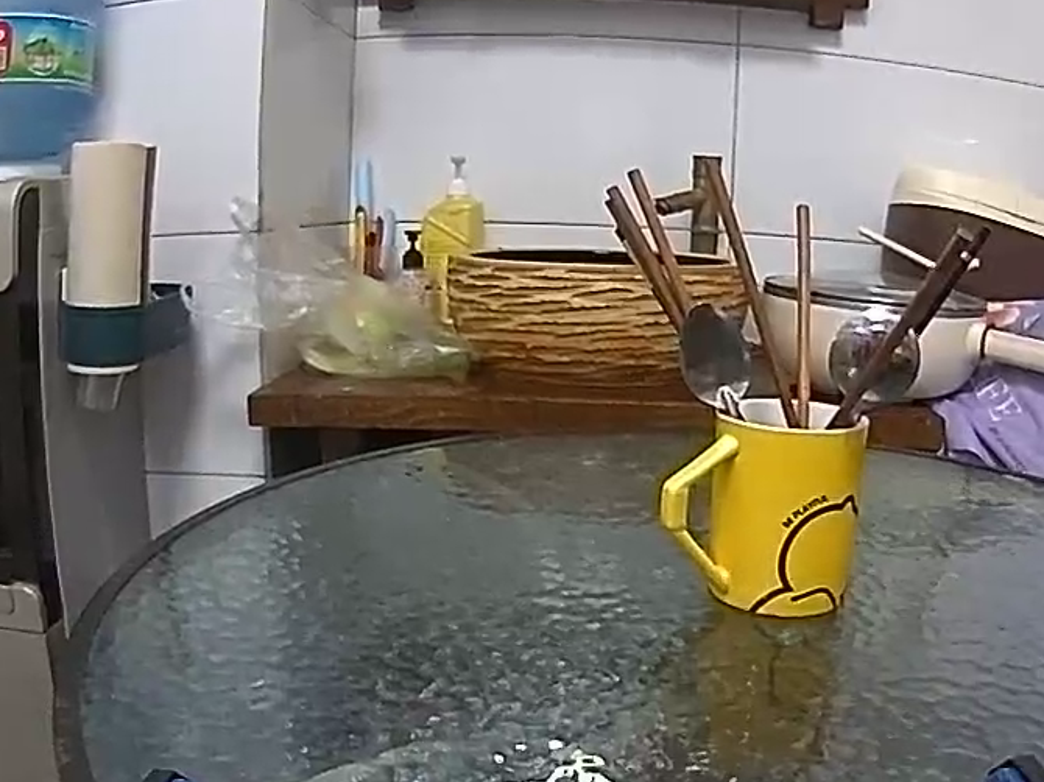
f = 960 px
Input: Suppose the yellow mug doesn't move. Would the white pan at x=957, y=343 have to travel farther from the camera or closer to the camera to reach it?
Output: closer
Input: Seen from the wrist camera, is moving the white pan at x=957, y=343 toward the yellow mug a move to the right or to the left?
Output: left
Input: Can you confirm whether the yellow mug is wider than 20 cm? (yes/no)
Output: no
